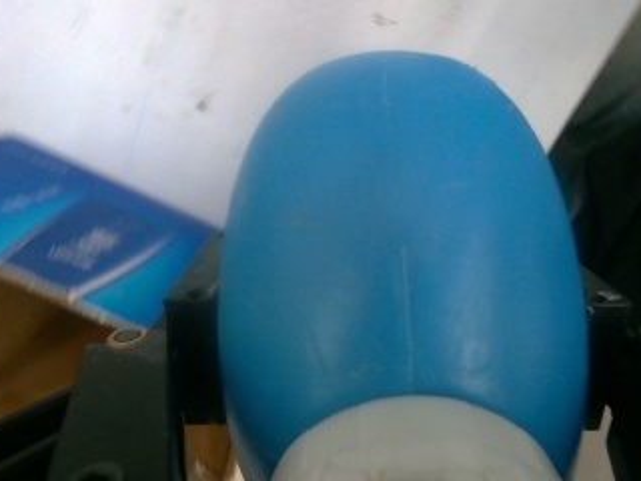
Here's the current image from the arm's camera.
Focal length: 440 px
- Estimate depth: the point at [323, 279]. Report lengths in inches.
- Maybe 2.5 inches.
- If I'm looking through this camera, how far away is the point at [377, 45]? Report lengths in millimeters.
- 313 millimeters, roughly.
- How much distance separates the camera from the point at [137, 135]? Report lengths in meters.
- It's roughly 0.338 meters from the lens.
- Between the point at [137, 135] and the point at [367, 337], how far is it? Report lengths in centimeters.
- Estimated: 32.8 centimeters.
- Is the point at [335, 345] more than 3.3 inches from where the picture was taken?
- No
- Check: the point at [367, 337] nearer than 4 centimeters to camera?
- No
